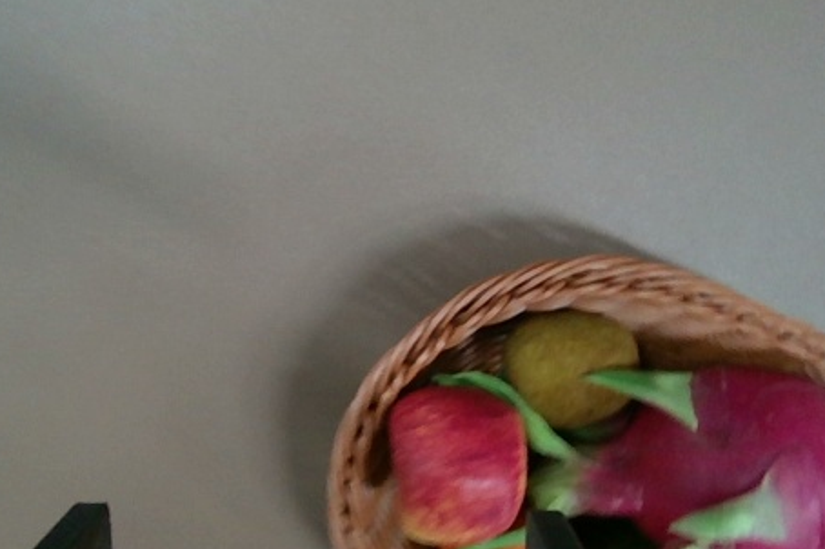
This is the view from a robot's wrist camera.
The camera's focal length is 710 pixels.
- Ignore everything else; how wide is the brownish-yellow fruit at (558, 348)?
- 6.0 cm
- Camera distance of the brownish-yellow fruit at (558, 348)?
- 33.4 cm
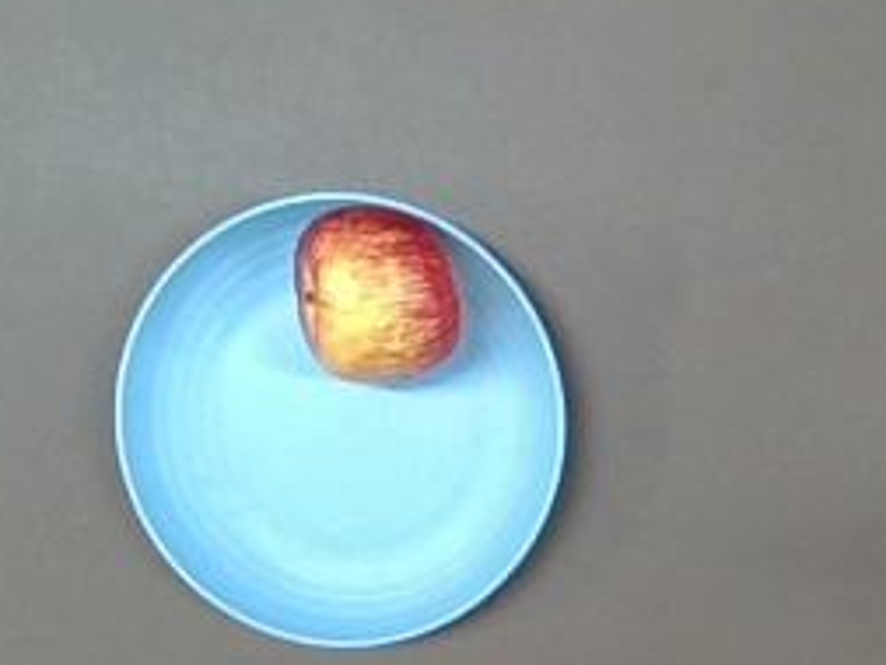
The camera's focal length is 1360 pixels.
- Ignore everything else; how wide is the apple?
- 6.5 cm
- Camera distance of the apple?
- 54.3 cm
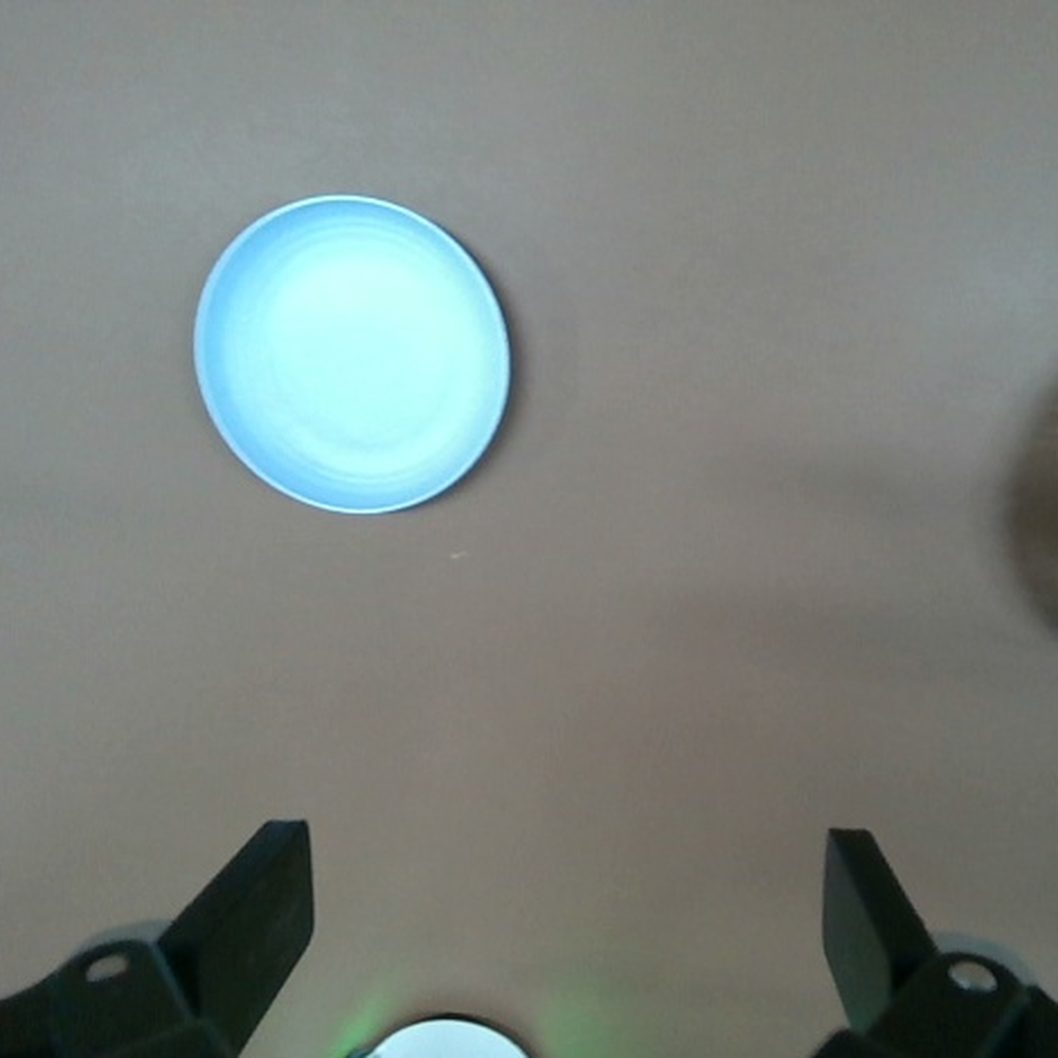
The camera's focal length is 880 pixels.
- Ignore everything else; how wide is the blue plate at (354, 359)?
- 19.9 cm
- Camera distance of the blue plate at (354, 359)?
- 57.5 cm
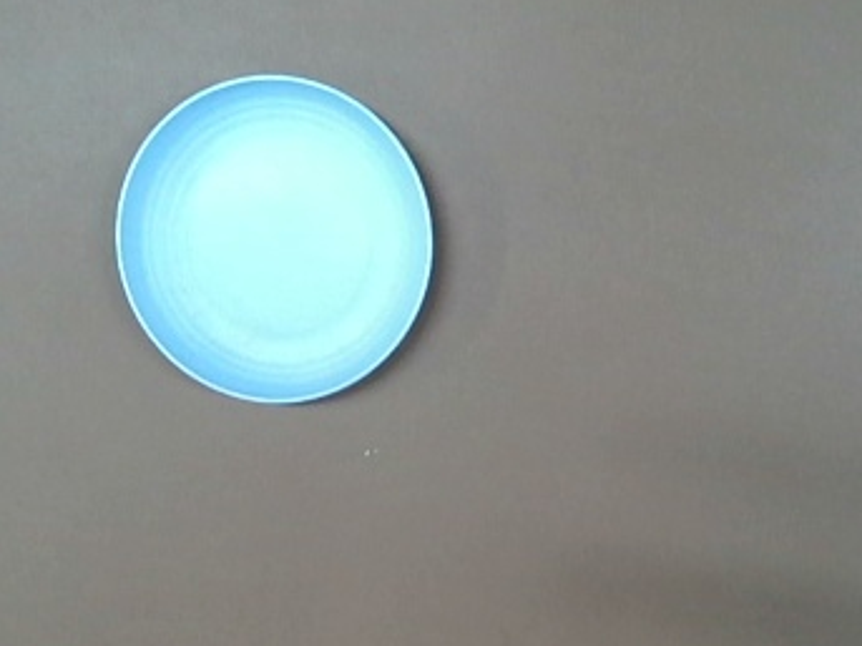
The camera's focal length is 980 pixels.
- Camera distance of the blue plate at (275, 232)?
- 61.9 cm
